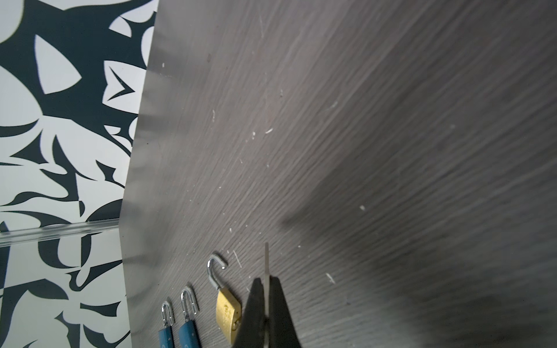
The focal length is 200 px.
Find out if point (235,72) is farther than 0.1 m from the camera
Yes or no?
Yes.

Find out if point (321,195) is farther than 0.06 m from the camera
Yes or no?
Yes.

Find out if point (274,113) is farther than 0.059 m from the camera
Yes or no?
Yes.

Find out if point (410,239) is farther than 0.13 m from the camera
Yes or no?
No.

